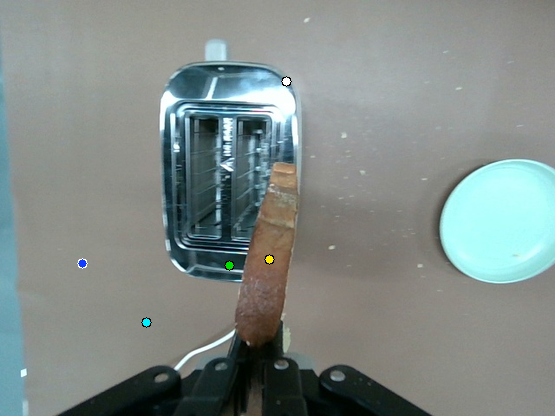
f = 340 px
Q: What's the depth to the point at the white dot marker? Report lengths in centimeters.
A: 34.6
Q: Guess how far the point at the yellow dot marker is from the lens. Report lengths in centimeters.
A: 14.0
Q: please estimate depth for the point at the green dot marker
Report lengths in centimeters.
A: 39.1
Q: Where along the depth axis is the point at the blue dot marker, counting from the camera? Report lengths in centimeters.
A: 61.6
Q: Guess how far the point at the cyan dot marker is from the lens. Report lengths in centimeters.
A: 63.3
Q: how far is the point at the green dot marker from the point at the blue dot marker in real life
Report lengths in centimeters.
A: 38.1
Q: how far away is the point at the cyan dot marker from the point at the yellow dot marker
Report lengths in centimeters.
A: 58.3
